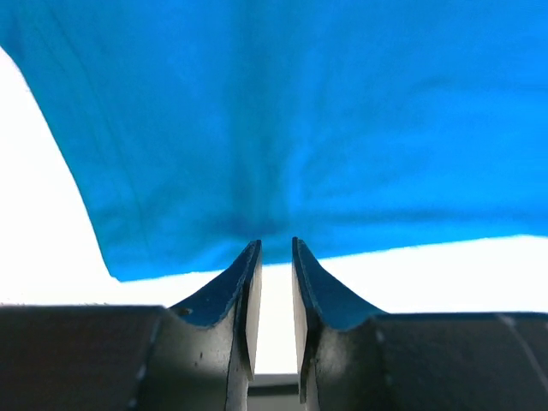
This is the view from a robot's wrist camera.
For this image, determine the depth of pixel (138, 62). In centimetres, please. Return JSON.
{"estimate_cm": 12.0}
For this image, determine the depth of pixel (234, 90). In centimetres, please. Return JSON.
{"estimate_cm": 12.8}
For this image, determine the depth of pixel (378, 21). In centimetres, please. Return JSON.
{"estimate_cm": 11.9}
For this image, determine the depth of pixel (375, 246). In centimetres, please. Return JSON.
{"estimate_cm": 18.0}
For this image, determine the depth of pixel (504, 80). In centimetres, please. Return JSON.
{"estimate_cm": 13.5}
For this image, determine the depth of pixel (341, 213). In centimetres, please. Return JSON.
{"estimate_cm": 16.6}
